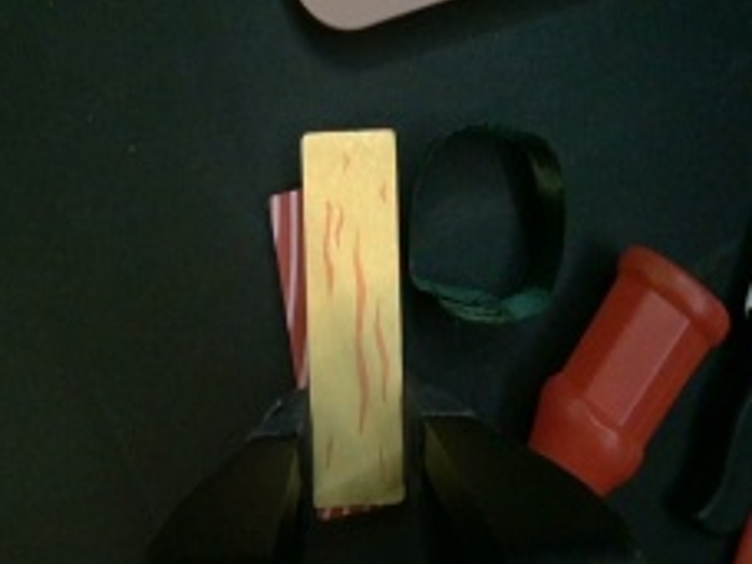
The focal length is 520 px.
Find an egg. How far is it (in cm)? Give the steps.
Location: (347, 311)
Opposite edges: (307, 325), (399, 323)
Size in the image = sqrt((399 - 307)^2 + (325 - 323)^2) = 92 px
Physical size: about 2.3 cm
Distance from the camera = focal length * physical size / size in the image = 520 * 2.3 / 92 = 13.0 cm
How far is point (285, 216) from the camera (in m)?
0.148
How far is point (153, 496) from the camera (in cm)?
16.6
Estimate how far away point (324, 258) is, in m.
0.128
